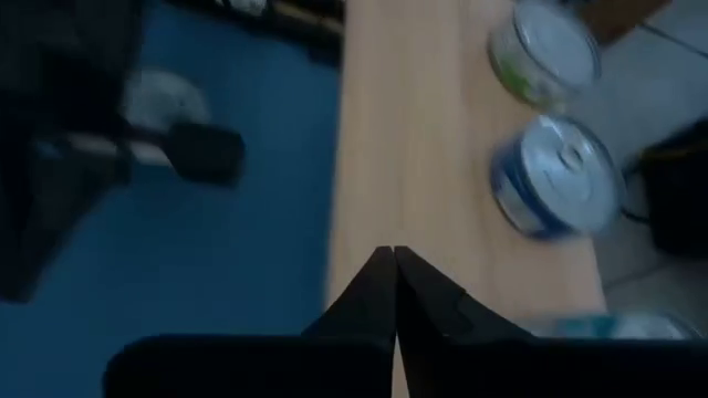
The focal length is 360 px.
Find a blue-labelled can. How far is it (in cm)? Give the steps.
Pixel: (556, 181)
Endpoints: (517, 137), (597, 231)
Size in pixels = √((597 - 517)² + (231 - 137)²) = 123 px
Actual size ≈ 7.8 cm
Depth = focal length · actual size / size in pixels = 360 · 7.8 / 123 = 22.8 cm
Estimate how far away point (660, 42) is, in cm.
251.7
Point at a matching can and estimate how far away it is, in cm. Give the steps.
Pixel: (544, 53)
Endpoints: (504, 23), (584, 87)
Size in pixels = √((584 - 504)² + (87 - 23)²) = 102 px
Actual size ≈ 7.6 cm
Depth = focal length · actual size / size in pixels = 360 · 7.6 / 102 = 26.8 cm
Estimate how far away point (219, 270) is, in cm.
30.5
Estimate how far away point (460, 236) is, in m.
0.222
